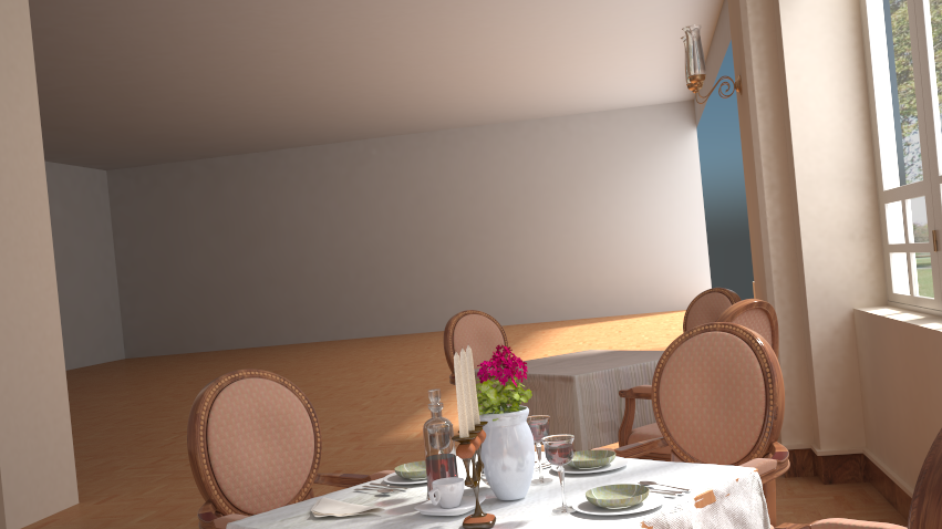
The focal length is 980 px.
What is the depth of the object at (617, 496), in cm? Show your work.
Endpoints: (586, 498), (648, 493)
True size ≈ 11.6 cm
Apparent size = √((648 − 586)² + (498 − 493)²) = 62 px
Distance = focal length × true size ÷ apparent size = 980 × 11.6 ÷ 62 = 183.4 cm
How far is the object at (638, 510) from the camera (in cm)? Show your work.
Endpoints: (573, 511), (662, 501)
True size ≈ 16.3 cm
Apparent size = √((662 − 573)² + (511 − 501)²) = 90 px
Distance = focal length × true size ÷ apparent size = 980 × 16.3 ÷ 90 = 177.5 cm
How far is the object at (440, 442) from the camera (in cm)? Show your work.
Endpoints: (438, 390), (446, 508)
True size ≈ 24.1 cm
Apparent size = √((446 − 438)² + (508 − 390)²) = 118 px
Distance = focal length × true size ÷ apparent size = 980 × 24.1 ÷ 118 = 200.2 cm
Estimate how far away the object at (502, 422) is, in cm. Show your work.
Endpoints: (500, 344), (511, 501)
True size ≈ 30.9 cm
Apparent size = √((511 − 500)² + (501 − 344)²) = 157 px
Distance = focal length × true size ÷ apparent size = 980 × 30.9 ÷ 157 = 192.9 cm
